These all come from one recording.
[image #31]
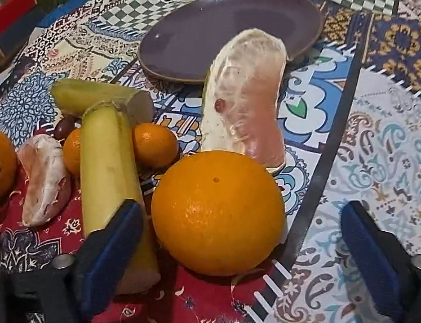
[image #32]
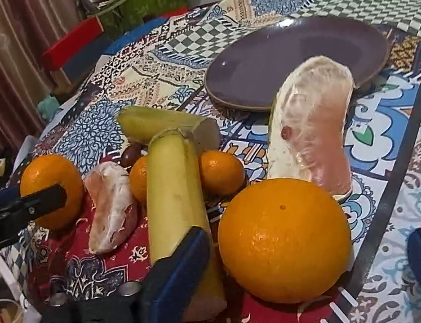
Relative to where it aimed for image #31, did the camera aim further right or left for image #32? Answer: left
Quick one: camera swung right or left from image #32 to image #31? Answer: right
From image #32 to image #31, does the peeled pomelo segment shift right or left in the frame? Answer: left
